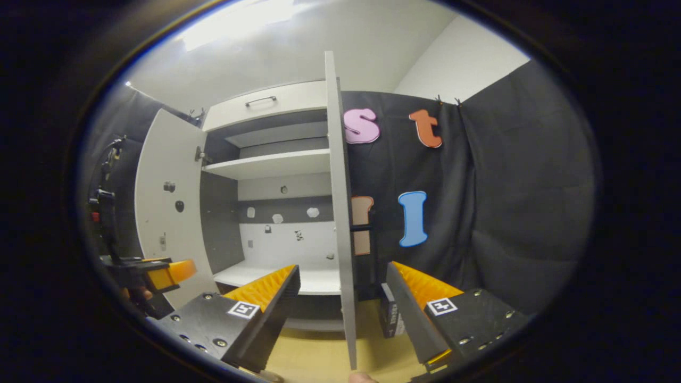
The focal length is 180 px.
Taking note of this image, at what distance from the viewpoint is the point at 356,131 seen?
77.3 cm

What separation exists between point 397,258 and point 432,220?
0.258 m

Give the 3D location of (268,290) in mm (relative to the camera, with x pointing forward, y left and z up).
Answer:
(95, 52, -77)

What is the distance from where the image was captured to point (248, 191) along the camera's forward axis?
0.713 m

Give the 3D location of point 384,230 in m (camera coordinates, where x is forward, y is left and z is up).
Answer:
(0.716, -0.187, -0.177)

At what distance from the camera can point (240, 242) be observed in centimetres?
67.5

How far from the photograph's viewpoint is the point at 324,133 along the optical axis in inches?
26.26

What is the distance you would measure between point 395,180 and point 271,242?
642 millimetres

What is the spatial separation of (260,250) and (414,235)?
715 mm

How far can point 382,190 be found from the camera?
0.730m

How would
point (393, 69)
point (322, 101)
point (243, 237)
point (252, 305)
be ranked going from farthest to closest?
point (393, 69)
point (243, 237)
point (322, 101)
point (252, 305)

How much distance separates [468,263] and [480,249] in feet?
0.453

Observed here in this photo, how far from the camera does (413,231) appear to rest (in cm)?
69.9

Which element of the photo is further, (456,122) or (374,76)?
(374,76)

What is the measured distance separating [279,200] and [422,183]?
0.651m

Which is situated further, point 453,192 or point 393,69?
point 393,69

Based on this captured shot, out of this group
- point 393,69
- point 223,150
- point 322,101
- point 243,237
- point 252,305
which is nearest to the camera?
point 252,305

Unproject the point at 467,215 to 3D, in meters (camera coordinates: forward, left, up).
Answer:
(0.666, -0.618, -0.115)

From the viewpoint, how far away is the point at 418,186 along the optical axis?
71.8cm

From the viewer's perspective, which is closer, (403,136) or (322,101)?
(322,101)

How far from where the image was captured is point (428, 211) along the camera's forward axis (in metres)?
0.708

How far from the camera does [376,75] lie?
1689 millimetres

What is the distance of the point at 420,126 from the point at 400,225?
0.590m
